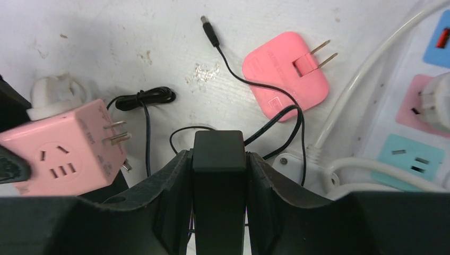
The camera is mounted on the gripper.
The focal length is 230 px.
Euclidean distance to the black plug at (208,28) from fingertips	13.0 cm
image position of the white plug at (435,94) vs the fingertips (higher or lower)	higher
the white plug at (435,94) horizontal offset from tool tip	right 13.2 cm
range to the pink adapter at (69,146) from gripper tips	10.2 cm
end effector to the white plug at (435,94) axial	2.2 cm
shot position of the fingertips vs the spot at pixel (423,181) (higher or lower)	higher
